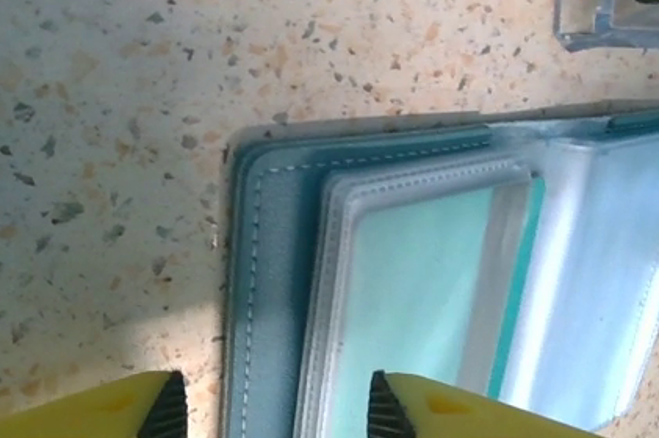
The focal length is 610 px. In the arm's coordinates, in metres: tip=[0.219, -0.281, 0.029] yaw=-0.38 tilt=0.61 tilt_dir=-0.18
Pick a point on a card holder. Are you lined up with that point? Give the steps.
Card holder: pixel (270, 321)
Where the gripper would land if it went straight down: (228, 352)
Error right in the picture ~ 0.007 m
Error up in the picture ~ 0.005 m
Picture right, in the arm's axes = (cos(yaw), sin(yaw)) = (cos(-0.38), sin(-0.38)) = (0.929, -0.371)
Picture up, in the arm's axes = (-sin(yaw), cos(yaw)) = (0.371, 0.929)
Move = error right * picture right + error up * picture up = 0.007 * (0.929, -0.371) + 0.005 * (0.371, 0.929) = (0.008, 0.002) m
New position = tip + move = (0.219, -0.281) + (0.008, 0.002) = (0.227, -0.279) m
Distance to move = sqrt(0.008**2 + 0.002**2) = 0.008 m
Lined up (within 0.02 m)? 0.008 < 0.02, so yes
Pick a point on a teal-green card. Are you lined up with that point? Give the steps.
Teal-green card: pixel (424, 305)
Where the gripper would land if it went straight down: (228, 352)
Error right in the picture ~ 0.038 m
Error up in the picture ~ 0.001 m
Picture right, in the arm's axes = (cos(yaw), sin(yaw)) = (cos(-0.38), sin(-0.38)) = (0.929, -0.371)
Picture up, in the arm's axes = (-sin(yaw), cos(yaw)) = (0.371, 0.929)
Move = error right * picture right + error up * picture up = 0.038 * (0.929, -0.371) + 0.001 * (0.371, 0.929) = (0.036, -0.013) m
New position = tip + move = (0.219, -0.281) + (0.036, -0.013) = (0.255, -0.294) m
Distance to move = sqrt(0.036**2 + (-0.013)**2) = 0.038 m
Lined up (within 0.02 m)? 0.038 >= 0.02, so no
